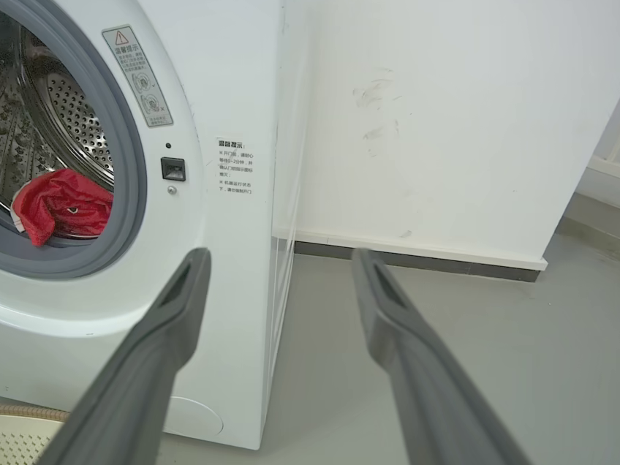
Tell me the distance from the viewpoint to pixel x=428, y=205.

0.973 m.

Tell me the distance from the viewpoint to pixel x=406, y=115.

0.867 m.

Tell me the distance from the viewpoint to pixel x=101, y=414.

0.059 m.

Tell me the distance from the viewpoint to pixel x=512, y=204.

0.953 m.

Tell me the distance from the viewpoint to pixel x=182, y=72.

0.271 m.

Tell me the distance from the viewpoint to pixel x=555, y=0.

0.738 m.

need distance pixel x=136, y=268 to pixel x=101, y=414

0.386 m.

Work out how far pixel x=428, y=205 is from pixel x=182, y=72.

0.812 m.

